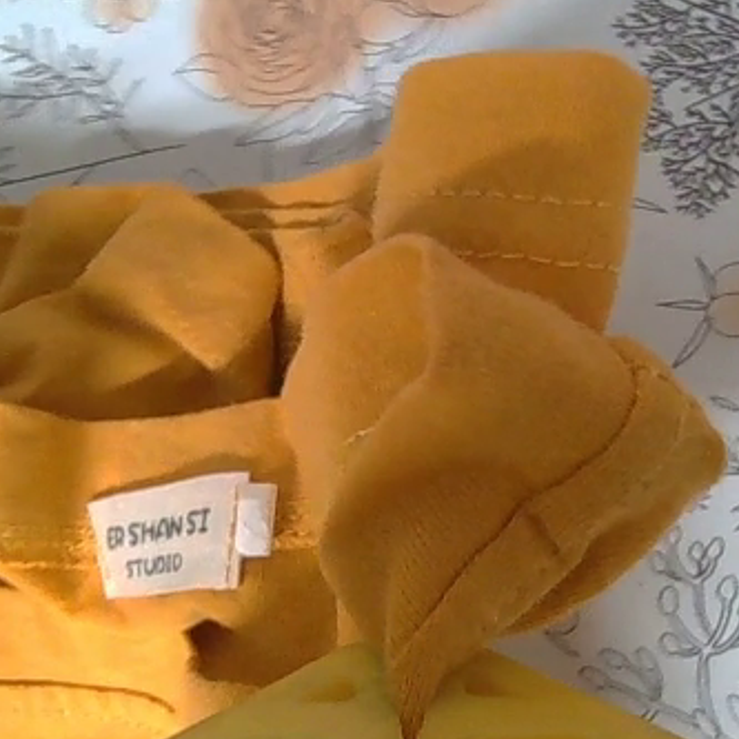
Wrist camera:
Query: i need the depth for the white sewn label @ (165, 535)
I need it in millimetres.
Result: approximately 136 millimetres
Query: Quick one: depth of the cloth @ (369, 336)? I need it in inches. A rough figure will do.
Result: approximately 4 inches
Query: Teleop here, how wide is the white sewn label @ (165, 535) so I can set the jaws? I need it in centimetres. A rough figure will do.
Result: approximately 2 centimetres
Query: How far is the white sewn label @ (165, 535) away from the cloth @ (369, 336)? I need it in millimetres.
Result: approximately 59 millimetres
